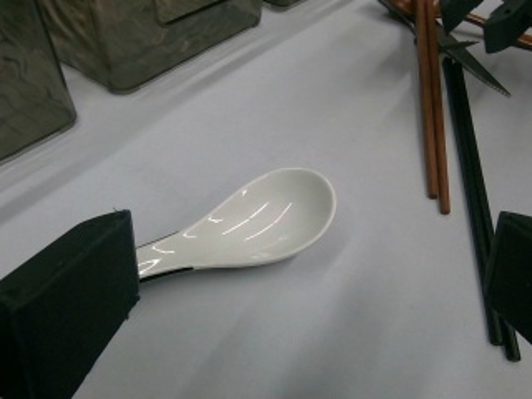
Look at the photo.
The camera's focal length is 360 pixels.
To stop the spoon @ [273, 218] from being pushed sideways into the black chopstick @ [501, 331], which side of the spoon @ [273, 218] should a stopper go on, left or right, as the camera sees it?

Right.

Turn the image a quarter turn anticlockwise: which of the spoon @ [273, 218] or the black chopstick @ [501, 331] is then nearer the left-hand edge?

The spoon.

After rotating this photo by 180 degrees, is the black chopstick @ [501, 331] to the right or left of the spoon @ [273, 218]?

Left.

